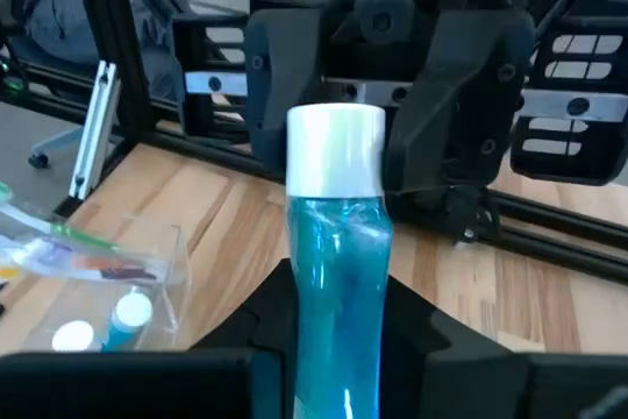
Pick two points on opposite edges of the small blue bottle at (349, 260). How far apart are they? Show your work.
Actual size ≈ 2.2 cm
Opposite edges: (291, 263), (390, 259)
Apparent size = √((390 − 291)² + (263 − 259)²) = 99 px
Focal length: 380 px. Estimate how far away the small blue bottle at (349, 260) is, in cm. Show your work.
Depth = focal length × actual size / apparent size = 380 × 2.2 / 99 = 8.4 cm
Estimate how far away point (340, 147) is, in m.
0.082
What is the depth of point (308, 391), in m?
0.083
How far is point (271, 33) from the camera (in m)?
0.132
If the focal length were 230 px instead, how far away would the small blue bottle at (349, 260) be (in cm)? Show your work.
Depth = focal length × actual size / apparent size = 230 × 2.2 / 99 = 5.1 cm
